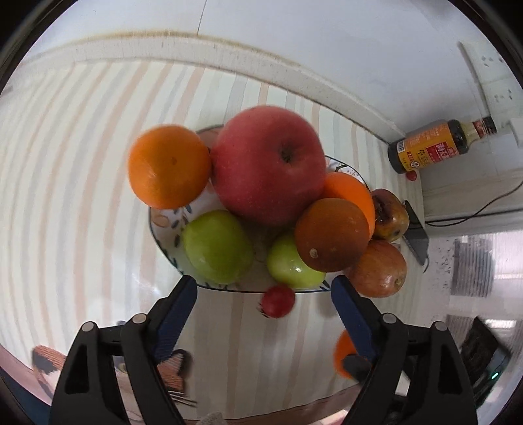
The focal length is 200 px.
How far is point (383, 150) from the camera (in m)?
0.33
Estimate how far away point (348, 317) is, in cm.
8.7
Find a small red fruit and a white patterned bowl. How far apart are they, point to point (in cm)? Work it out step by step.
Small red fruit: pixel (278, 300), depth: about 15.6 cm
White patterned bowl: pixel (166, 225), depth: about 15.9 cm
Difference in the image plane: about 11.3 cm
Depth difference = 15.9 - 15.6 = 0.3 cm
Total distance = sqrt(difference in the image plane^2 + depth difference^2) = sqrt(11.3^2 + 0.3^2) = 11.3 cm
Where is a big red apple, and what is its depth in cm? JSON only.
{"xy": [268, 163], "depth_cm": 12.5}
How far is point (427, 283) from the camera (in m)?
0.41
